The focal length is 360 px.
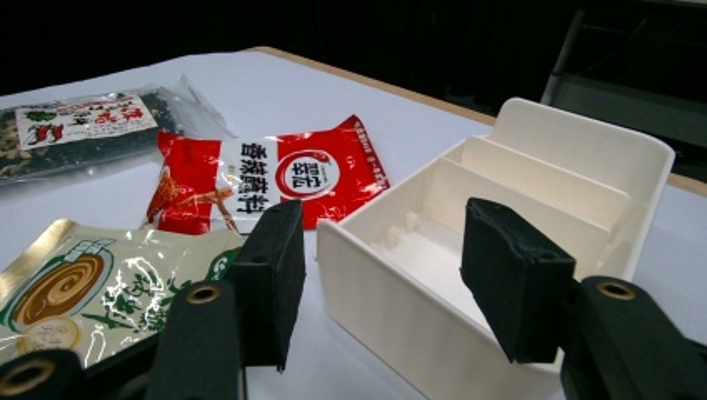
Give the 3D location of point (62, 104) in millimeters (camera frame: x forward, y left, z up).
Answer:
(432, 348, 115)

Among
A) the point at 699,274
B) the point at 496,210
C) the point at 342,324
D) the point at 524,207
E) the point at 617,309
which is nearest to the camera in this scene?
the point at 617,309

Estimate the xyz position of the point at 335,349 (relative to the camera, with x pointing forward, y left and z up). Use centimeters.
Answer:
(22.4, 1.0, -9.2)

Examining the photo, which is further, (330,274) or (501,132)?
(501,132)

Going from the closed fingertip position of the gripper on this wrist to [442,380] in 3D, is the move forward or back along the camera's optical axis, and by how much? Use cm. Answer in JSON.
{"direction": "forward", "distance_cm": 6.2}

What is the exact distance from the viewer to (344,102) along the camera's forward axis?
1.698 feet

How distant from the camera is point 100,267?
0.804 ft

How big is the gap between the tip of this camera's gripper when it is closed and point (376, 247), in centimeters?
16.0

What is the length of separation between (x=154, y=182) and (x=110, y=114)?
13.5 centimetres

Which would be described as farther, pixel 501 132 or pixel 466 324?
pixel 501 132

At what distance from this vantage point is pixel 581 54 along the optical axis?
1.658 meters

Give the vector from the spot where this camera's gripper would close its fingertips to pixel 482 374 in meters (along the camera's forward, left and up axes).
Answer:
(0.037, -0.045, -0.066)

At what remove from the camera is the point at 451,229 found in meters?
0.307

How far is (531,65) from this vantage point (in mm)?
1920

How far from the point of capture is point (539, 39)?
1.827 meters

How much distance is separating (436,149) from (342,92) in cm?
19.4

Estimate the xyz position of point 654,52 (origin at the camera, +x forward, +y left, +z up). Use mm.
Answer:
(1537, -1287, 631)

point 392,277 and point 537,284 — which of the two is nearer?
point 537,284

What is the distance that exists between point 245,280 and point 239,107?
46.4cm

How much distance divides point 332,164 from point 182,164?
0.142 metres

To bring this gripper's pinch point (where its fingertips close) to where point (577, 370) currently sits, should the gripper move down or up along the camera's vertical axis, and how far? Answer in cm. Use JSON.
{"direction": "down", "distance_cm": 2.5}

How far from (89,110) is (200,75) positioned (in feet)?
0.653

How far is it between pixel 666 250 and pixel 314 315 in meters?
0.303

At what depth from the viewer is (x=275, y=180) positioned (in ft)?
1.170

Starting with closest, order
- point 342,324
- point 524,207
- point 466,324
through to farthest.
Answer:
point 466,324, point 342,324, point 524,207

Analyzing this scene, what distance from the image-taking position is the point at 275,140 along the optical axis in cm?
41.0

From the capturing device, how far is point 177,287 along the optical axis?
0.247m
